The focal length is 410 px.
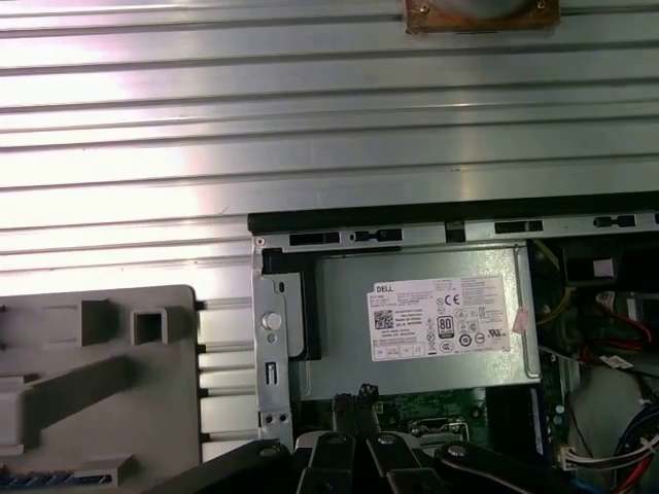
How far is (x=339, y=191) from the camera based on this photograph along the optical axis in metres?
0.392

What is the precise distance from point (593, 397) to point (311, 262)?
33.0 centimetres

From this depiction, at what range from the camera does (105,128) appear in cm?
39.3

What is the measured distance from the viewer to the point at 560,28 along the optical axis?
0.414 meters

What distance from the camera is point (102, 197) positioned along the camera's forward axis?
1.265 feet

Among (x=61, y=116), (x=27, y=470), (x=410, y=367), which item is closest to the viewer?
(x=410, y=367)

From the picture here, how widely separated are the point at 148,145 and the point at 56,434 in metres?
0.275

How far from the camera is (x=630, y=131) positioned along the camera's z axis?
40.6 centimetres

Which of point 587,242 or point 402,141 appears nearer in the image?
point 587,242

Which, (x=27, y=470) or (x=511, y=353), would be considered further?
(x=27, y=470)

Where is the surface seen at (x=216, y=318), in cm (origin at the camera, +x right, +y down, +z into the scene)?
(-10.3, 6.1, 37.7)

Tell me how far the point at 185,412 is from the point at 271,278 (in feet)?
0.723

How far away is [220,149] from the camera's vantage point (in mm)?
393

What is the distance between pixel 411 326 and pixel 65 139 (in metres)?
0.375

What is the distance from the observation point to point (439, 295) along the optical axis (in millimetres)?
227

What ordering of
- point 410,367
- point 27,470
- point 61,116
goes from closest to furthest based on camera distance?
point 410,367, point 27,470, point 61,116

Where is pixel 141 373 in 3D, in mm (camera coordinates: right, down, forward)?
(-167, 108, 364)

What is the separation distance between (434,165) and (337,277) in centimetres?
22.1

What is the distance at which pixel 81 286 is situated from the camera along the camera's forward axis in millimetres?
377

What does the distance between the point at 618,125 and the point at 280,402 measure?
0.426 metres

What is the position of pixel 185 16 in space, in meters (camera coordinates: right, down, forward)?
(-0.143, -0.237, 0.406)

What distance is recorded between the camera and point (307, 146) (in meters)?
0.395
